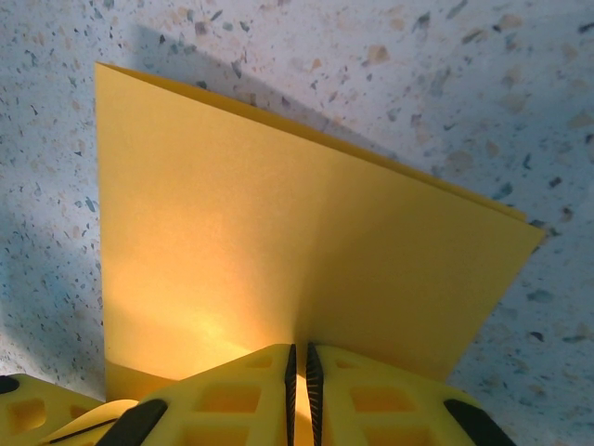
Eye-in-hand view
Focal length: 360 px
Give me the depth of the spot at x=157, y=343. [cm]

Its depth is about 11.5 cm.

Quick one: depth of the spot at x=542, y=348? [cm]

It's 6.8 cm away.

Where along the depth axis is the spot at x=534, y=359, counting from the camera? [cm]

Roughly 6.9 cm.

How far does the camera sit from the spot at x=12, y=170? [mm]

Depth: 129 mm.

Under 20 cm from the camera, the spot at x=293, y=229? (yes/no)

Yes.

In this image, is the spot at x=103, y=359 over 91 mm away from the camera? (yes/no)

Yes.

